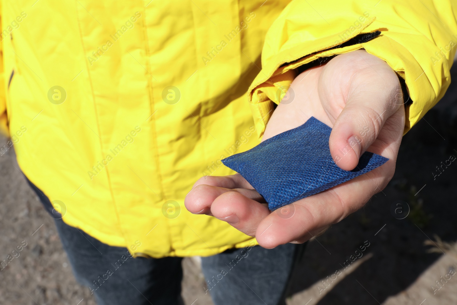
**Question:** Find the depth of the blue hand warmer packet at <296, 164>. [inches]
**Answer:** It's about 11.2 in away.

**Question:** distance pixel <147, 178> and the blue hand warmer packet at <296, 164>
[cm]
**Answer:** Close to 11.0 cm.

